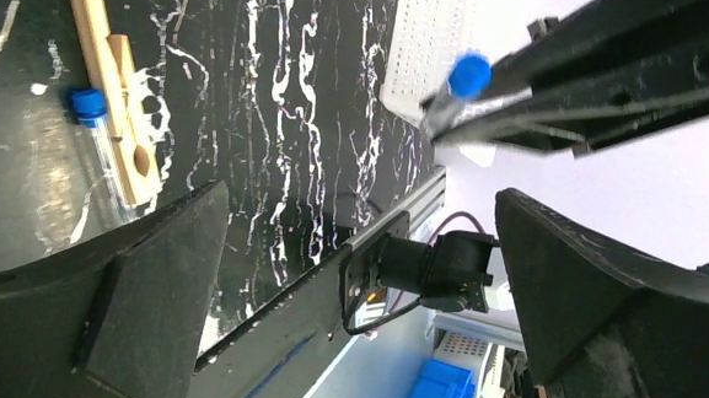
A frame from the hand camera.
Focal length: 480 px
(1) If the blue-capped tube at pixel column 470, row 76 were pushed toward the left edge of the photo, would it get horizontally farther from the wooden stick at pixel column 137, row 162?
Solution: No
(2) Between the wooden stick at pixel column 137, row 162 and the image centre, which has the smaller pixel x-coordinate, the object or the centre?
Solution: The object
(3) In image coordinates where y increases downward, which object has the smaller y value: the wooden stick at pixel column 137, row 162 or the blue-capped tube at pixel column 470, row 76?
Solution: The blue-capped tube
(4) Reading the photo left to right like a line of English text, do you come to the blue-capped tube at pixel column 470, row 76 after or before the photo's centre?
Solution: After
(5) If depth is the z coordinate along the optical axis, pointing away from the lens, is the depth of the blue-capped tube at pixel column 470, row 76 lower than that of the wooden stick at pixel column 137, row 162?
Solution: Yes
